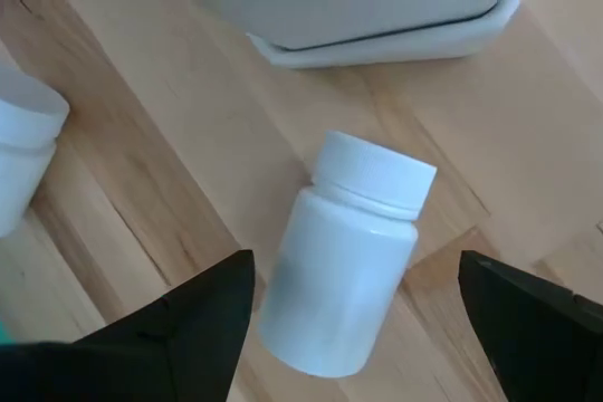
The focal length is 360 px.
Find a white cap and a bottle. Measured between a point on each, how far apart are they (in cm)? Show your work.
White cap: at (374, 172), depth ≈ 9.5 cm
Bottle: at (350, 235), depth ≈ 9.8 cm
Difference in the image plane ≈ 1.8 cm
Depth difference = 9.8 - 9.5 = 0.3 cm
Distance = √(difference in the image plane² + depth difference²) = √(1.8² + 0.3²) = 1.8 cm
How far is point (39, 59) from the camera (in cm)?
16.8
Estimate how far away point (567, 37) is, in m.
0.107
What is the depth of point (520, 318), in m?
0.078
